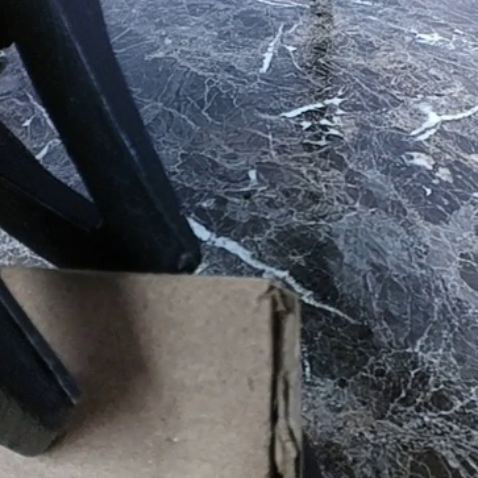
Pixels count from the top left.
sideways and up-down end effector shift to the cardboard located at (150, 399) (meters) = left: 0.01 and up: 0.05
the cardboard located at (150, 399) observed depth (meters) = 0.05
